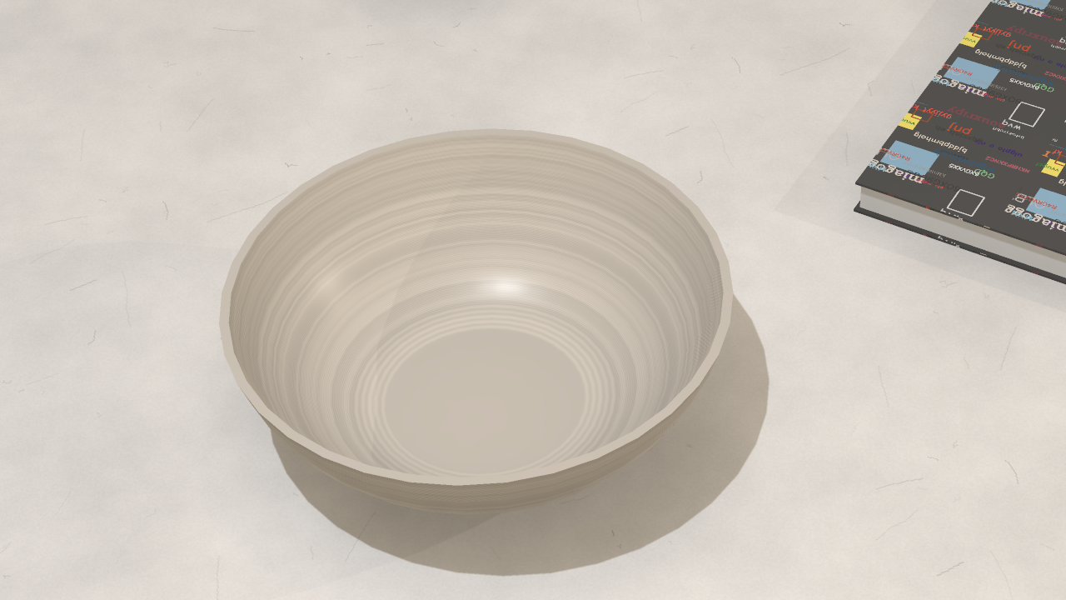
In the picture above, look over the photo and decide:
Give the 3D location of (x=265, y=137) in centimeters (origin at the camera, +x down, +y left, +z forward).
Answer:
(-6.1, 10.0, 84.4)

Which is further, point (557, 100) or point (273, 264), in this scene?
point (557, 100)

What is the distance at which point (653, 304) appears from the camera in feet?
2.424

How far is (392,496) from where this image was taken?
661 millimetres

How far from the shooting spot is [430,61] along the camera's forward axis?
873 mm

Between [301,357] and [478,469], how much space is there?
70 mm

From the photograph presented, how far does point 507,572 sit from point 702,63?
0.846ft

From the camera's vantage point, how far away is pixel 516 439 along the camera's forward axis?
72.1 cm

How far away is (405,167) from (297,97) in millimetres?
117

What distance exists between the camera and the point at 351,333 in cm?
74.9

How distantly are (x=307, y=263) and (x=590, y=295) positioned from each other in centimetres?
9.5

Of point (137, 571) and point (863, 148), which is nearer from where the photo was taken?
point (137, 571)

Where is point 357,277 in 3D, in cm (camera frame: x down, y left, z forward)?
(-0.8, 5.9, 75.6)

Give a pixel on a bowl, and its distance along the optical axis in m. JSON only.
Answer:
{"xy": [476, 317], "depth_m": 0.761}

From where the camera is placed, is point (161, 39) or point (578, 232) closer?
point (578, 232)

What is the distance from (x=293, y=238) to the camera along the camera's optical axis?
74.1 cm

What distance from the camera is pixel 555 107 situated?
33.41 inches

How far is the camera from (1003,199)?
0.779 metres
